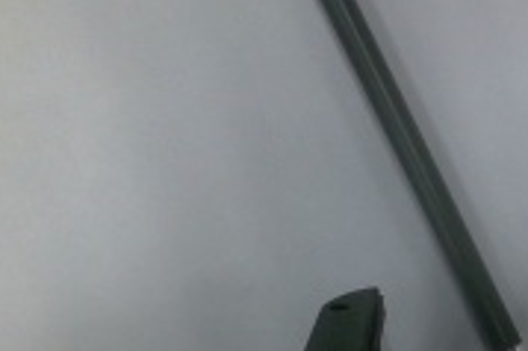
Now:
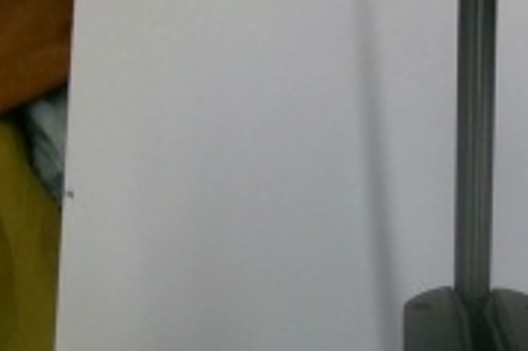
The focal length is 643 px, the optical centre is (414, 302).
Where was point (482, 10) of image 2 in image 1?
moved
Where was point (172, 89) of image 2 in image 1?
out of view
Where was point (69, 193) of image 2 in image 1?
out of view
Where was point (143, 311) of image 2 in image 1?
out of view
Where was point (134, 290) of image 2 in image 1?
out of view
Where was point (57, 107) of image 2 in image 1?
out of view
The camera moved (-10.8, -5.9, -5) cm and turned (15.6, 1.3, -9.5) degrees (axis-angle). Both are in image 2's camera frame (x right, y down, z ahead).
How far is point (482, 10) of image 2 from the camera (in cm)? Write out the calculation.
Same point in image 1: it moved, so can't triangulate
Depth by eye ≈ 9.4 cm
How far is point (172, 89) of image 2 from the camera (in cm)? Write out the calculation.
Same point in image 1: out of view, so can't triangulate
Depth by eye ≈ 20.6 cm
